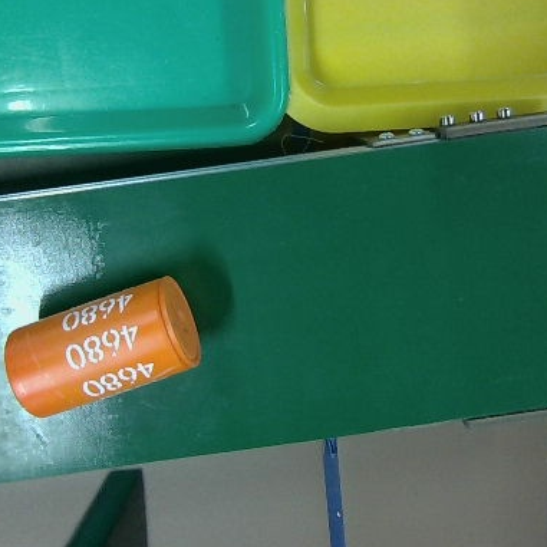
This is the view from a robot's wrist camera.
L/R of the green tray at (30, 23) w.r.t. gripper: left
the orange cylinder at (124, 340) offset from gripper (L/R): left: 0.090 metres
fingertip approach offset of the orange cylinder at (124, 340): 0.146 metres
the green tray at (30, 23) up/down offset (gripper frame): up: 0.153 metres
